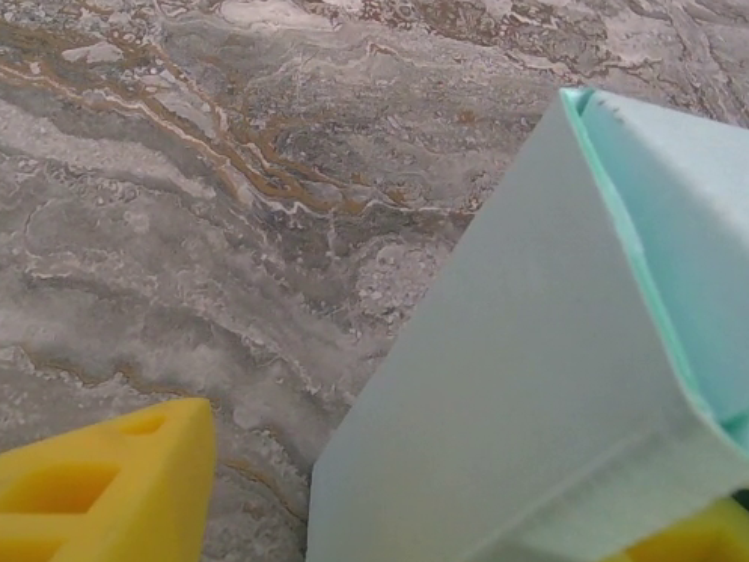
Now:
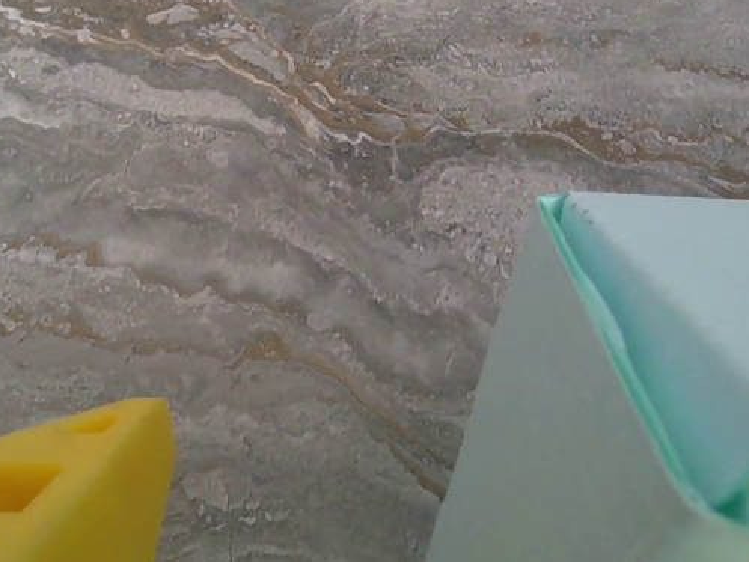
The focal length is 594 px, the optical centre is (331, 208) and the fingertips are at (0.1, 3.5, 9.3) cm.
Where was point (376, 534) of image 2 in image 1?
out of view
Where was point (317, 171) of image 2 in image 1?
[248, 241]
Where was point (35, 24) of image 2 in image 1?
out of view
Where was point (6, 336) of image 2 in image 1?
out of view
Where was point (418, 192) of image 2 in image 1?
[355, 270]
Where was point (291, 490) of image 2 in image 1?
out of view
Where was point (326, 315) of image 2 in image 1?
[254, 409]
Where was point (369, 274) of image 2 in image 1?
[303, 362]
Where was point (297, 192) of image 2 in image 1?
[226, 264]
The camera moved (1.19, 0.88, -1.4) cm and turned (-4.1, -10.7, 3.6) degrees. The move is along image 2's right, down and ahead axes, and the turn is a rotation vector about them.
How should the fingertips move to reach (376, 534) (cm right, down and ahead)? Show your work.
In image 1: out of view, so can't triangulate
Depth by eye ~ 13.0 cm
Right of the camera = (x - centre x) * depth / focal length = (376 - 331) * 13.0 / 594 = 1.0 cm
Down from the camera = (y - centre y) * depth / focal length = (534 - 208) * 13.0 / 594 = 7.1 cm
Offset = (right, down, depth) - fingertips = (1.0, 7.1, 13.0) - (0.1, 3.5, 9.3) = (0.9, 3.6, 3.7) cm
Between the fingers? no
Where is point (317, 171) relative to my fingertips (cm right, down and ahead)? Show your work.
In image 1: (248, 241)
Lens distortion: small
Without the rotation = (248, 241) rotated by (4.1, 10.7, -3.6) degrees = (360, 200)
Parallax in x = 360 - 317 = 43 px
Pixels from centre = 360 - 331 = 29 px
Depth = (focal length * move right - pixels from centre * move ahead) / parallax = (594 * 1.19 - 29 * (-1.4)) / 43 = (706.86 - (-40.6)) / 43 = 747.46 / 43 = 17.4 cm
Right of the camera = (x - centre x) * depth / focal length = (317 - 331) * 17.4 / 594 = -0.4 cm
Down from the camera = (y - centre y) * depth / focal length = (171 - 208) * 17.4 / 594 = -1.1 cm
Offset = (right, down, depth) - fingertips = (-0.4, -1.1, 17.4) - (0.1, 3.5, 9.3) = (-0.5, -4.6, 8.1) cm
Between the fingers? no
